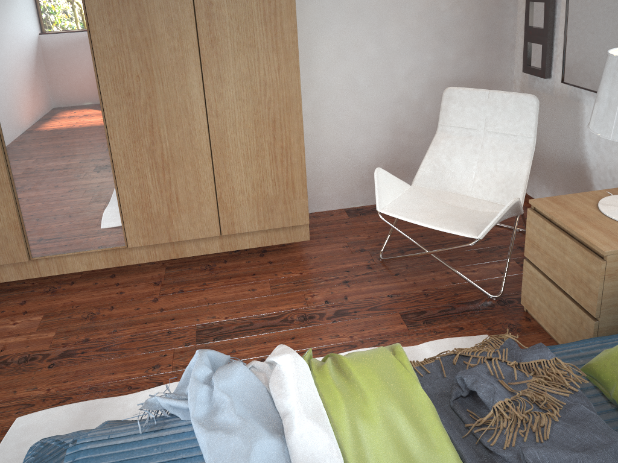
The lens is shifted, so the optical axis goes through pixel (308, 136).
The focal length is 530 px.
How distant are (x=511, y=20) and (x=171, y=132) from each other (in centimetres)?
210

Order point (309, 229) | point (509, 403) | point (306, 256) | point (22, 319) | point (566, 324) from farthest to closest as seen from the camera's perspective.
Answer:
1. point (309, 229)
2. point (306, 256)
3. point (22, 319)
4. point (566, 324)
5. point (509, 403)

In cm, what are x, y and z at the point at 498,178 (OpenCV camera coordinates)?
(95, 21, 263)

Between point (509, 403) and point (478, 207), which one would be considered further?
point (478, 207)

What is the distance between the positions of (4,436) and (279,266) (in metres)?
1.32

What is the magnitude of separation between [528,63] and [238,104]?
173 centimetres

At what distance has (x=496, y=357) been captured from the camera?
4.92 ft

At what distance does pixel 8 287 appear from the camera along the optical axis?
265 centimetres

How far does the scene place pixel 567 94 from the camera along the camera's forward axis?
2774 millimetres

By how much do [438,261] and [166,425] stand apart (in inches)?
64.2

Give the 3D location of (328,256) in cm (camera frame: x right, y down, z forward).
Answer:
(10, 63, 276)

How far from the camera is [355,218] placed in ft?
10.4

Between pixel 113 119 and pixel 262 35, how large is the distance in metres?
0.76

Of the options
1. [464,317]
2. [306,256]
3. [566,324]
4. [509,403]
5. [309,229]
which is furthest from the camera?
[309,229]

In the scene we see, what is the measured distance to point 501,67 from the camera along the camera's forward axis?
3.23 m

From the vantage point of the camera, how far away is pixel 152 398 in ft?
4.78

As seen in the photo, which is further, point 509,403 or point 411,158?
point 411,158

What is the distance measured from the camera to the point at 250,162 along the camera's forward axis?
249 centimetres

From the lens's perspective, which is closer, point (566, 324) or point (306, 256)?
point (566, 324)

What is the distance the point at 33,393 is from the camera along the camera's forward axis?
6.37ft

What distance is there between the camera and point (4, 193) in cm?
233

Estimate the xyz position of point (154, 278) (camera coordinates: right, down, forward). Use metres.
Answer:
(-0.78, 0.72, 2.65)

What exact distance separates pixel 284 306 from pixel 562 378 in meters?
1.27
